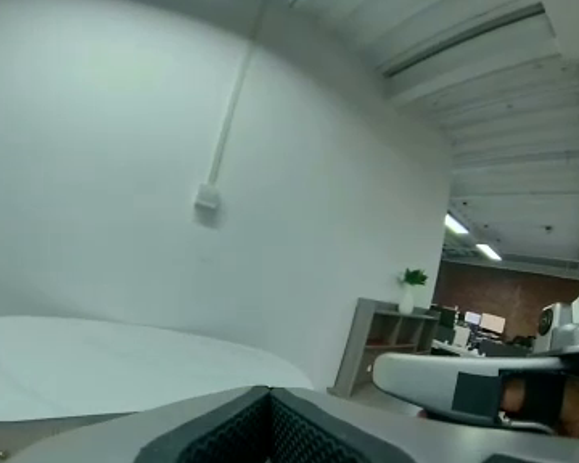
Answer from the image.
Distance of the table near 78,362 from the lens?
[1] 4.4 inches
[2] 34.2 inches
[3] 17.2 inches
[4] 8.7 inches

3

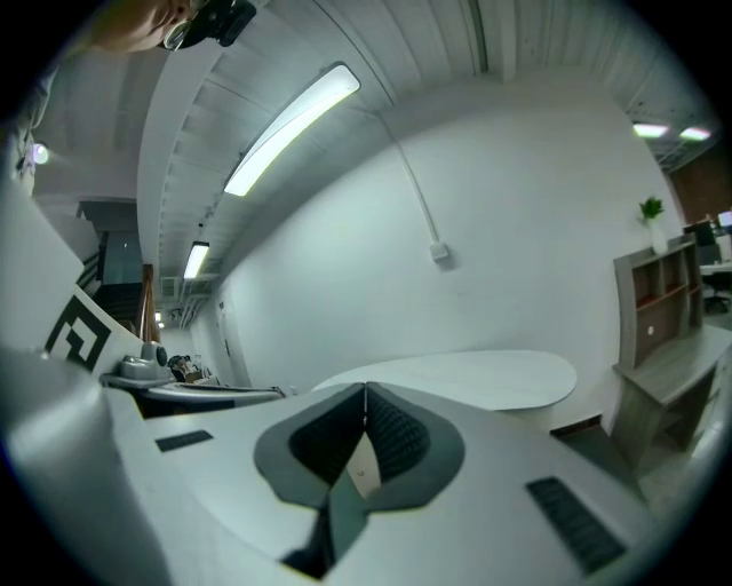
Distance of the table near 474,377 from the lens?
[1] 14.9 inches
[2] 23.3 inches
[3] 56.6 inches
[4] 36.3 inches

2

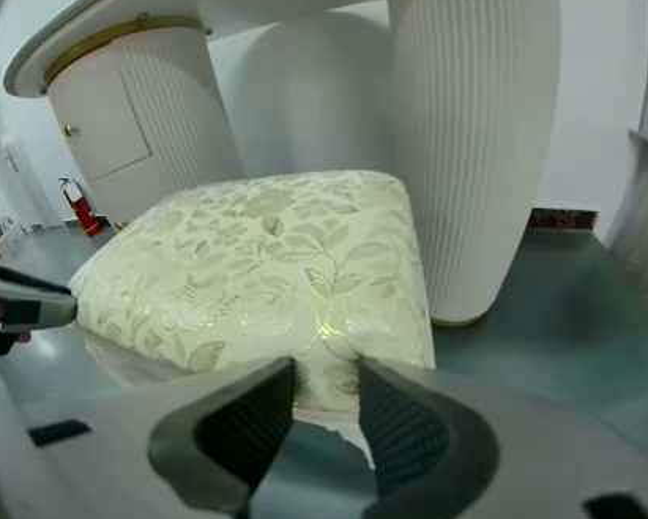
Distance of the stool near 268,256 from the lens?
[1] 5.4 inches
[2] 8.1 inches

1

